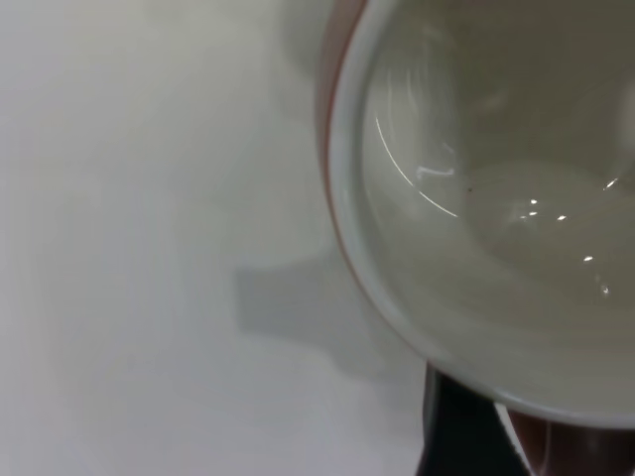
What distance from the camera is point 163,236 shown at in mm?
205

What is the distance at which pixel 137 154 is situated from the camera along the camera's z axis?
0.649 feet

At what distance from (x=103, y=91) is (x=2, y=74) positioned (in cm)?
3.3

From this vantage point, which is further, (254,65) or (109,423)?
(109,423)

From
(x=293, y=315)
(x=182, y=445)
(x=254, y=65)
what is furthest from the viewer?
(x=182, y=445)

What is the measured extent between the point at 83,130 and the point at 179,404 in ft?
0.33

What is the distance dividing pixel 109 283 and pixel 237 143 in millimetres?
68

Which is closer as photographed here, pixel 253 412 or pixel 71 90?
pixel 71 90

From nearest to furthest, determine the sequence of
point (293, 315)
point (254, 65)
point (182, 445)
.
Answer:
point (254, 65) → point (293, 315) → point (182, 445)

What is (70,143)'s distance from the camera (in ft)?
0.65

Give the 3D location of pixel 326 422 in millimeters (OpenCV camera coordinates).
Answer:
(1, 64, 219)

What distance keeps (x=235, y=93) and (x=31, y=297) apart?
10.5 centimetres

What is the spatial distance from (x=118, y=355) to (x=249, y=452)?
6.0 cm

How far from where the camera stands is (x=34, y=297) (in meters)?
0.22

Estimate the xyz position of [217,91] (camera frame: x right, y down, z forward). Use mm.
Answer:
(-33, -48, 189)

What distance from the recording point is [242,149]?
0.19 meters

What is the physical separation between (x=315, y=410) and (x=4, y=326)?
0.384 feet

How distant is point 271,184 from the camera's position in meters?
0.20

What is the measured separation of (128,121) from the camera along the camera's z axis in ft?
0.63

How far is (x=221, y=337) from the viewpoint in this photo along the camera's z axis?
0.697 ft

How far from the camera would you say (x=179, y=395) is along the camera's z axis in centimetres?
22.1

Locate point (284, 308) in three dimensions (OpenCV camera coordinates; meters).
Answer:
(-0.014, 0.022, 0.207)
